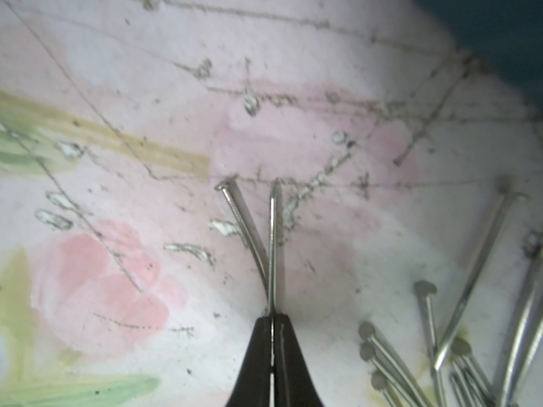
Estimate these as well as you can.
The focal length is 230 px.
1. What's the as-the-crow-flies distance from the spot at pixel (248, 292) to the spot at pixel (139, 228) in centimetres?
5.1
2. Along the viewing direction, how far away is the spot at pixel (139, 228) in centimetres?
9.1
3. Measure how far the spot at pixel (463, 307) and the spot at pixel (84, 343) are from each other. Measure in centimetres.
17.0
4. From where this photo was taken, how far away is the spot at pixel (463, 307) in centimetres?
9.2
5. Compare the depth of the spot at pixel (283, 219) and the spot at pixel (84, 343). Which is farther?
spot at pixel (84, 343)
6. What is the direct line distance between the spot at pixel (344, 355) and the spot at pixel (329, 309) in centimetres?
2.4
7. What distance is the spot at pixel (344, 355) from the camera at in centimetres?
10.3
